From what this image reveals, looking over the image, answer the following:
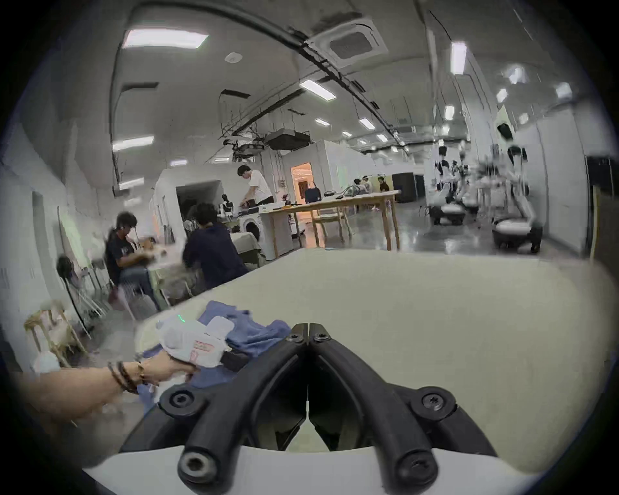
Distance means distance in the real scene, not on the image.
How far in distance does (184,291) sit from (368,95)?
867.2 centimetres

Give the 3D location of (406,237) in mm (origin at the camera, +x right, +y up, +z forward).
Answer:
(1574, 157, 2698)

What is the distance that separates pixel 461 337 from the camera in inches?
11.53

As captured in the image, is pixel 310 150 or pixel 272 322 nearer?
pixel 272 322

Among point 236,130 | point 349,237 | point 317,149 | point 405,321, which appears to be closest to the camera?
point 405,321

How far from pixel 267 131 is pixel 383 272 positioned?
8.092 meters

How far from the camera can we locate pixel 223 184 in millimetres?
6637

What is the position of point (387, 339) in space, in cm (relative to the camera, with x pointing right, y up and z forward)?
(18.4, -21.7, 37.2)

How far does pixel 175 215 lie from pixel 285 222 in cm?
526.0

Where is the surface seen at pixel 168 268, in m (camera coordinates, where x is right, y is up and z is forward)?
(-1.180, -0.173, 1.234)

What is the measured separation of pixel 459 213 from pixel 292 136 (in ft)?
19.436

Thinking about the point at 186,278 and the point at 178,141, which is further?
the point at 178,141

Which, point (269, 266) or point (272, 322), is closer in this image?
point (272, 322)

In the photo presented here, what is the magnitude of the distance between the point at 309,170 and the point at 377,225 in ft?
14.860

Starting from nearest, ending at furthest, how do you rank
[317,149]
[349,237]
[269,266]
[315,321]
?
[315,321]
[269,266]
[349,237]
[317,149]

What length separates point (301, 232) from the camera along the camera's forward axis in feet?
13.921

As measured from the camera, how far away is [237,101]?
194.73 inches

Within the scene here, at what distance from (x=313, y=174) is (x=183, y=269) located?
264.78 inches

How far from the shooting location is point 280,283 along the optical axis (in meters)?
0.821

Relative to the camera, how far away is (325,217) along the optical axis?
10.142 ft

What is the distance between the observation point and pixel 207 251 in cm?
130.9

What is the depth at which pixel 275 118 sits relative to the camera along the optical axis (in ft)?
21.673

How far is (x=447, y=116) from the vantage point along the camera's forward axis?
4164mm
